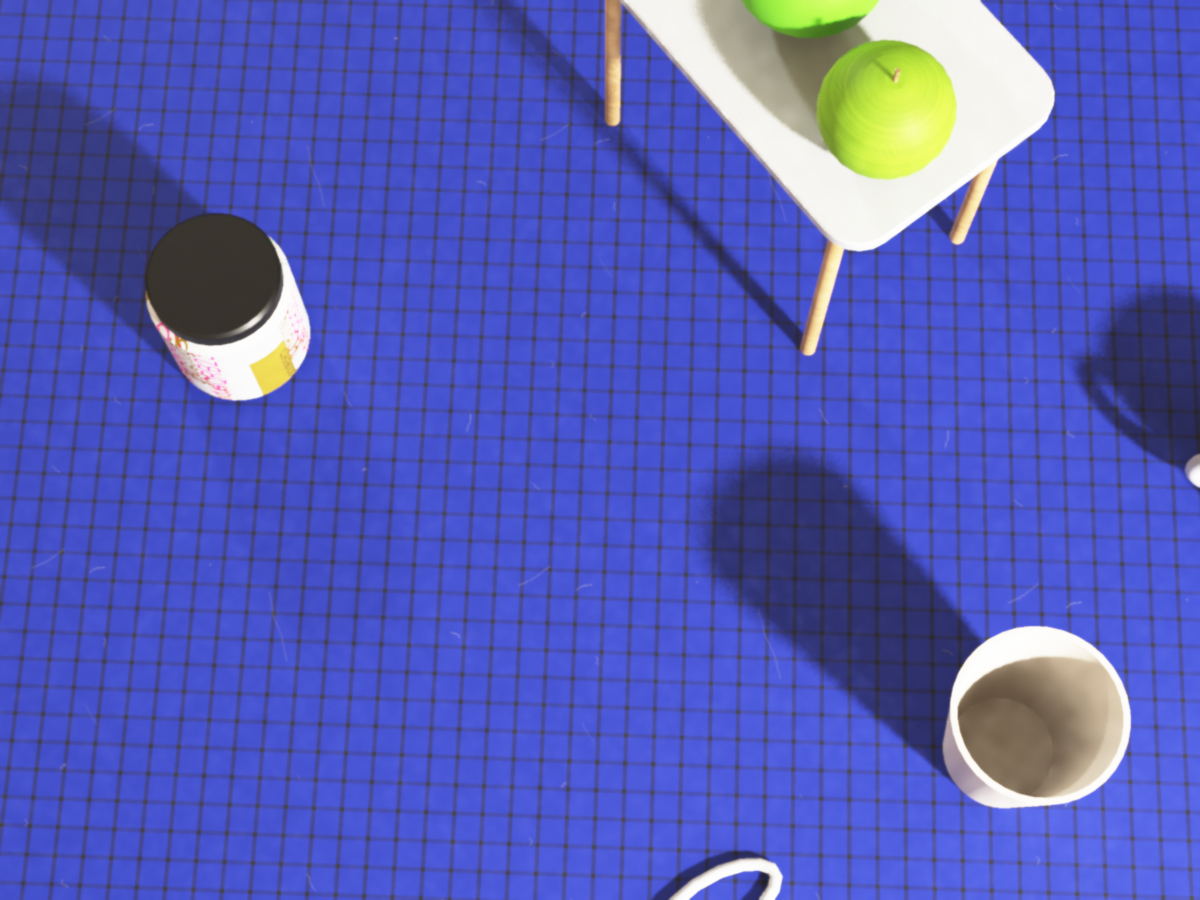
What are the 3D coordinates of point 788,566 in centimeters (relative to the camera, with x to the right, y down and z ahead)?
(10.9, 6.7, 122.2)

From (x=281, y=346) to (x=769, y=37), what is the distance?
0.329 m

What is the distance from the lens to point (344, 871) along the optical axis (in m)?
1.171

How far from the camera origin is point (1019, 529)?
1.229 meters

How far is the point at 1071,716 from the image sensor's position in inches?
45.38

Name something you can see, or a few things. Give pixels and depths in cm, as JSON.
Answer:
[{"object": "cup", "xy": [1035, 720], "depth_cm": 119.2}]

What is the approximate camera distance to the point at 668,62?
1318 mm

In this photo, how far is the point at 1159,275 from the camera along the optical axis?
1276mm

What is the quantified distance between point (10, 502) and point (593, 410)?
34.5cm

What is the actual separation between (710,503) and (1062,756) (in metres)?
0.245

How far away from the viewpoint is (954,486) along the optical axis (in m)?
1.237

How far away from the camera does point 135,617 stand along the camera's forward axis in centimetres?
121.4

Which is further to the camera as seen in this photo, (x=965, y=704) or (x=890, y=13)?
(x=965, y=704)

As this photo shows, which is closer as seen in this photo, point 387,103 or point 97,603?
point 97,603

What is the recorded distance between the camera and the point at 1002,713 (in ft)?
3.914

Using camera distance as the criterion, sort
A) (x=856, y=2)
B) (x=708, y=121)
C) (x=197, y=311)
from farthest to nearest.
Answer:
1. (x=708, y=121)
2. (x=197, y=311)
3. (x=856, y=2)

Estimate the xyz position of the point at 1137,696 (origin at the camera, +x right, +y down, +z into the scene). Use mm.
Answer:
(305, 140, 1200)

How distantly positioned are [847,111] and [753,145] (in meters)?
0.069
